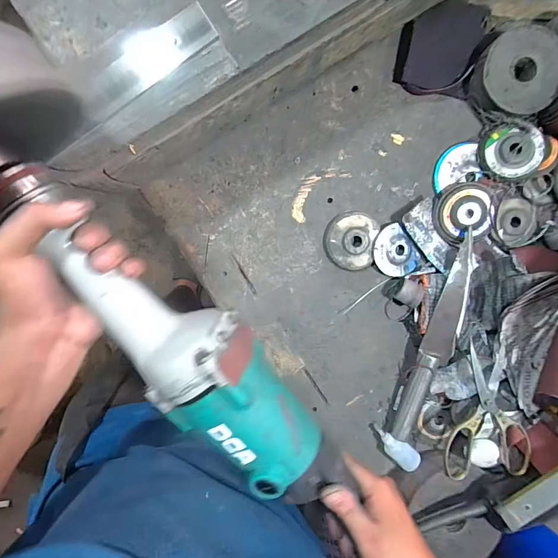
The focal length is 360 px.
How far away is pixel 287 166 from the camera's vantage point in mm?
504

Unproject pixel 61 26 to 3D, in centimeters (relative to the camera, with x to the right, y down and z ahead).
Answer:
(-27.9, -32.4, 46.4)

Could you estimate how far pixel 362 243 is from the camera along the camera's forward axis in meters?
0.509

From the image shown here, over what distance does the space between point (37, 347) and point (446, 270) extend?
1.591 feet

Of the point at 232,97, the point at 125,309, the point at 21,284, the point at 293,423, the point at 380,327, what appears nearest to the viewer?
the point at 21,284

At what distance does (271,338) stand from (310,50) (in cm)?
36.6

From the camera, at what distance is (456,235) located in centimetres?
50.9

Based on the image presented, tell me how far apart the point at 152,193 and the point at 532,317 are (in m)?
0.551

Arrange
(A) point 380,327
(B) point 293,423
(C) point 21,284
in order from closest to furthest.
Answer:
(C) point 21,284 → (B) point 293,423 → (A) point 380,327

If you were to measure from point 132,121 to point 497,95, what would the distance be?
1.456 ft

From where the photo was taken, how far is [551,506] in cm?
48.2

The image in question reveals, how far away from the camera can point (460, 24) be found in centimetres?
47.0

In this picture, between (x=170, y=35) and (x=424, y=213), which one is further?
(x=424, y=213)

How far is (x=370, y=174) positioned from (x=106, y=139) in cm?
33.7

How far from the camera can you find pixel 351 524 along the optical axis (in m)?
0.333

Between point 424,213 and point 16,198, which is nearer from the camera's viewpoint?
point 16,198

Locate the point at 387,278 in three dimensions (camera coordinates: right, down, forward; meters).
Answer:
(0.160, -0.001, 0.531)

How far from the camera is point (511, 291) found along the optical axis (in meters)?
0.477

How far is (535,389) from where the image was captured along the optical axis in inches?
19.67

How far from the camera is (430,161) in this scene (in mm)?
517

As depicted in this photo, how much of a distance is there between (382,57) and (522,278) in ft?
1.139

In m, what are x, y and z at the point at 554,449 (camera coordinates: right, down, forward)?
(0.395, 0.244, 0.520)

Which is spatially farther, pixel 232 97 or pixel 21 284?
pixel 232 97
